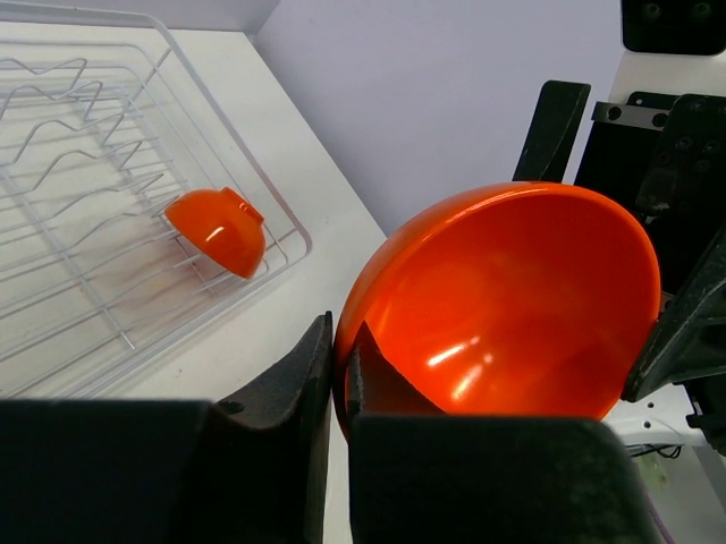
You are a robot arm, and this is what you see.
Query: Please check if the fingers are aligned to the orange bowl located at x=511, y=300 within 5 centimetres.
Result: nope
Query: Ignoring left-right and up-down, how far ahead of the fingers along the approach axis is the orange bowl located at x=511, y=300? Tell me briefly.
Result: Still 2.8 centimetres.
